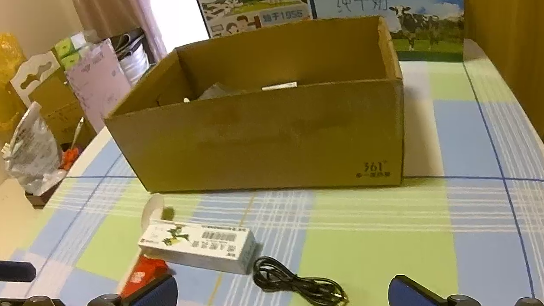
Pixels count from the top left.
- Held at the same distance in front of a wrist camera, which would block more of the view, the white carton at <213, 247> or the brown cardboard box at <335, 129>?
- the brown cardboard box
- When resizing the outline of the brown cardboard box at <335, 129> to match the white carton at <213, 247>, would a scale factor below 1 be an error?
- no
